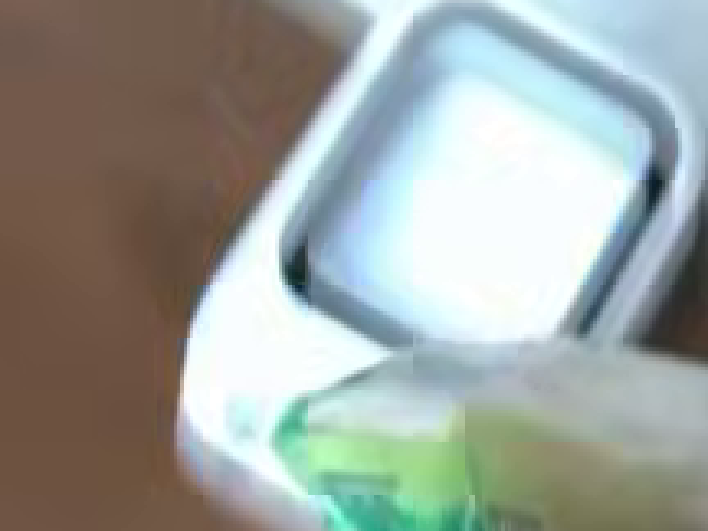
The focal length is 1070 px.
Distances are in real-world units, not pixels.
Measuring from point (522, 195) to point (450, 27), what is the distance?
4.5 cm

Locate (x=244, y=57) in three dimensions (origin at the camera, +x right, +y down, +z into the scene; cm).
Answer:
(-3.2, -6.6, 36.5)

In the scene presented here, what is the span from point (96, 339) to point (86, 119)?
7.3 centimetres

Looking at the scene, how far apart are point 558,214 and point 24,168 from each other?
164mm

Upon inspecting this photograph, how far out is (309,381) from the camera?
24.7 cm

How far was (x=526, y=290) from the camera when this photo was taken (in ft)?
0.82

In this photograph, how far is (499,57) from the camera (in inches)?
10.32

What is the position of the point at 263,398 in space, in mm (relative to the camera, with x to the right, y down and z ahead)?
(-19, 31, 257)

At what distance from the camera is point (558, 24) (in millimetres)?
262

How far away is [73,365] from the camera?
0.31 meters

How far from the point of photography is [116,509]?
289 mm

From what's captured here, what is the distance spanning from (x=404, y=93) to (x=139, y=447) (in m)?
0.12

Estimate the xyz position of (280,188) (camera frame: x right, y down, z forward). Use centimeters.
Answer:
(-1.5, -1.7, 25.9)

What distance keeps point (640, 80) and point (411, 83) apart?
56 millimetres

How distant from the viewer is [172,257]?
0.33 metres

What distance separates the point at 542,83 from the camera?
0.26 m

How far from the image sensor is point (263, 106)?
1.170ft
